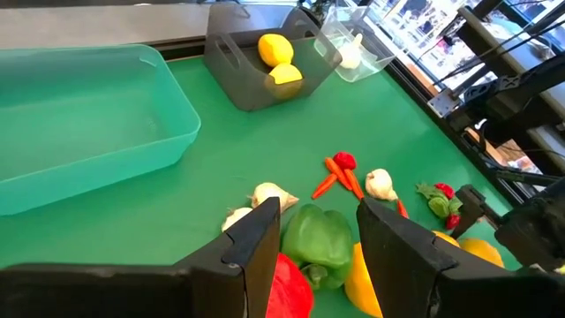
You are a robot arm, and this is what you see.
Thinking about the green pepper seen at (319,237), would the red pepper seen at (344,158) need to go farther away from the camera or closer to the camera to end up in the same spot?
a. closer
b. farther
a.
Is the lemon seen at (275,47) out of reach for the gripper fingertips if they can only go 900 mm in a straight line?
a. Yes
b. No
b.
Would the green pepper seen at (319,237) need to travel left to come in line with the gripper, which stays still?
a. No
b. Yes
b.
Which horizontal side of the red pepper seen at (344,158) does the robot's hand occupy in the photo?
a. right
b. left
b.
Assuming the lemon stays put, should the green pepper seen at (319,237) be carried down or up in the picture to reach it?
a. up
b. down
a.
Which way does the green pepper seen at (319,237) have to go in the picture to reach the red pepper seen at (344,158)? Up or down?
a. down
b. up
b.
